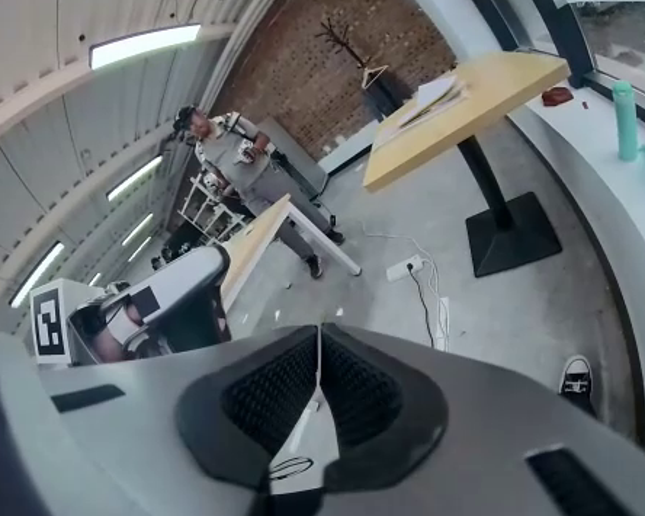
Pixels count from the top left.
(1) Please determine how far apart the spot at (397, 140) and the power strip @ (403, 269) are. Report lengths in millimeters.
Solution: About 832 mm.
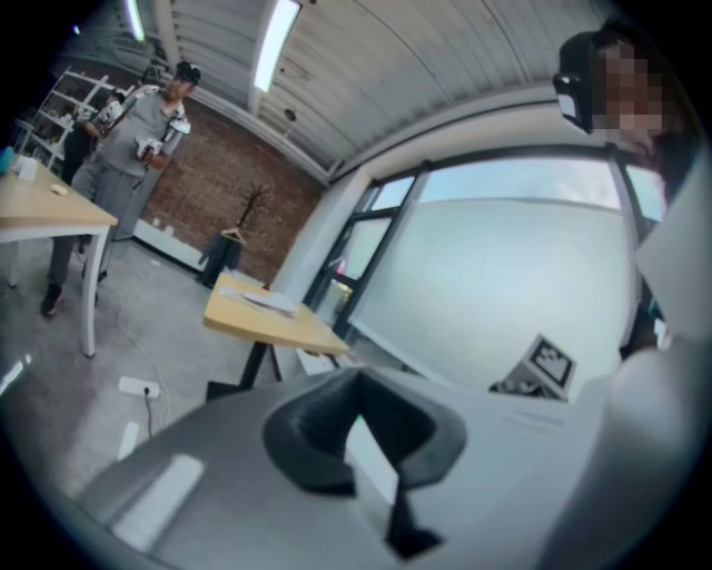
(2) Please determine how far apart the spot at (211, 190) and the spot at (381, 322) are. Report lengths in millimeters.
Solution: About 3201 mm.
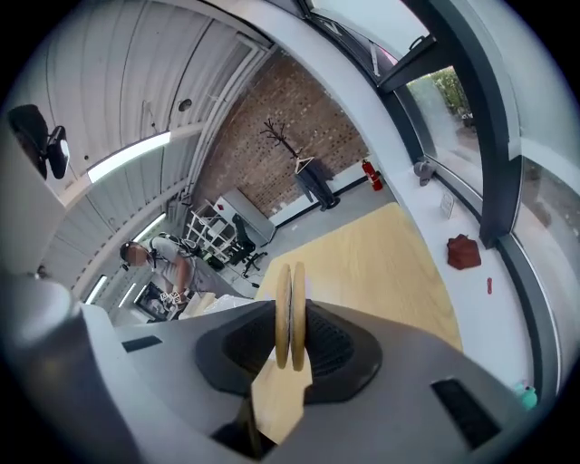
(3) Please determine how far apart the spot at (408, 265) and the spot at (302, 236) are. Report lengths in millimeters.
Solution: About 2110 mm.
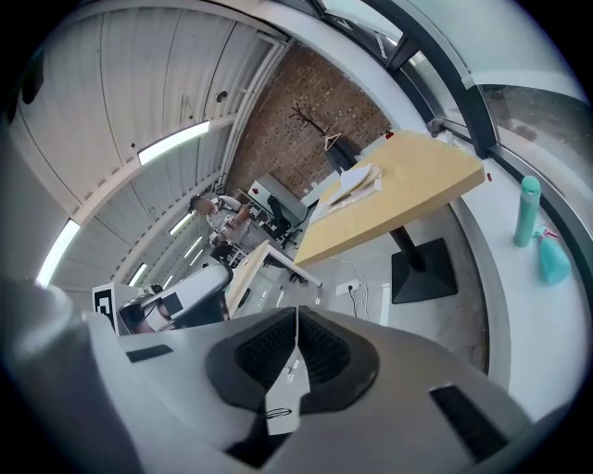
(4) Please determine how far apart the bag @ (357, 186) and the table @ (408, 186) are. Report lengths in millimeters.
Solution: About 196 mm.
